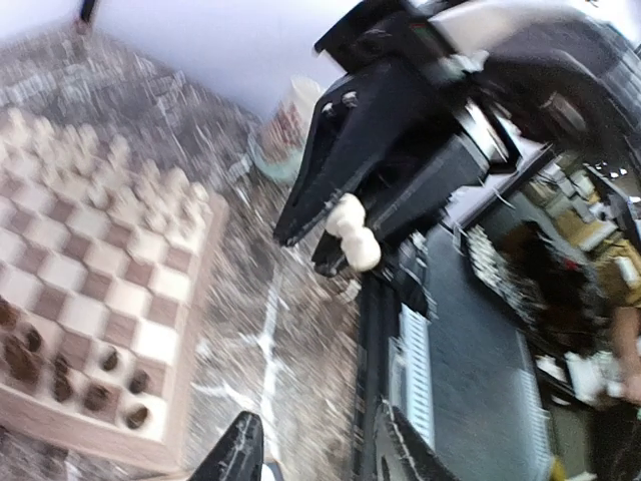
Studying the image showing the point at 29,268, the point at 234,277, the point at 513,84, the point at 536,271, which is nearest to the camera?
the point at 513,84

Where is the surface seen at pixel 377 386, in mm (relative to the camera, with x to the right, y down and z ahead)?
(77, 170, 379)

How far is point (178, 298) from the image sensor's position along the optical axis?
0.284 m

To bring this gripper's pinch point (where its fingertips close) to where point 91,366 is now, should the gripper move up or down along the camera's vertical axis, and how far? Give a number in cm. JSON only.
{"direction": "down", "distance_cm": 3.7}

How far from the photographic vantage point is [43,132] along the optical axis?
0.933 ft

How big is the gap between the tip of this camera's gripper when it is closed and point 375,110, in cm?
10.4

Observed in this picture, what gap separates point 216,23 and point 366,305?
57.8cm

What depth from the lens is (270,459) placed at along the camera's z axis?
0.252 m

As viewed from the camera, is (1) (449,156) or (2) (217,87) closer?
(1) (449,156)

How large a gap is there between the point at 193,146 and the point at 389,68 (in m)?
0.415

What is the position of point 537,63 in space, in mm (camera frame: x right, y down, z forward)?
(54, -43, 63)

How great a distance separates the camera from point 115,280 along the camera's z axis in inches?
10.10

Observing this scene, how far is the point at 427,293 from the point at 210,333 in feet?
1.264

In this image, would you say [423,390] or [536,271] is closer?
[423,390]

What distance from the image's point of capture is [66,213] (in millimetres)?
259

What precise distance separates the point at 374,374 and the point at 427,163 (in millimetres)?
327

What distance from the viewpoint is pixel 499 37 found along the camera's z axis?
0.074 meters

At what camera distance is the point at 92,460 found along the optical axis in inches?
7.05

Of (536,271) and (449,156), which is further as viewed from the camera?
(536,271)

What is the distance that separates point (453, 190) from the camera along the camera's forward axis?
0.127 m

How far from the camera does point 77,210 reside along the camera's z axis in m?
0.268

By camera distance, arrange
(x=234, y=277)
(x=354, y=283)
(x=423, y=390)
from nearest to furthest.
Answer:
(x=234, y=277) → (x=423, y=390) → (x=354, y=283)

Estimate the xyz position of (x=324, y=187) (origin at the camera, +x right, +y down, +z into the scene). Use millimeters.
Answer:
(4, -19, 122)

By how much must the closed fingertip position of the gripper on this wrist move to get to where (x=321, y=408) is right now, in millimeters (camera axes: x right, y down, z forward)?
(7, 114, 229)

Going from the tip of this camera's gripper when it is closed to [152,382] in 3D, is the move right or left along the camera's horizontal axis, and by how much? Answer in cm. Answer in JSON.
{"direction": "left", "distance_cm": 12.3}

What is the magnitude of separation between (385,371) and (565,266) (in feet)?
11.284

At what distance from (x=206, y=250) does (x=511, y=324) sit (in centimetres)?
69.5
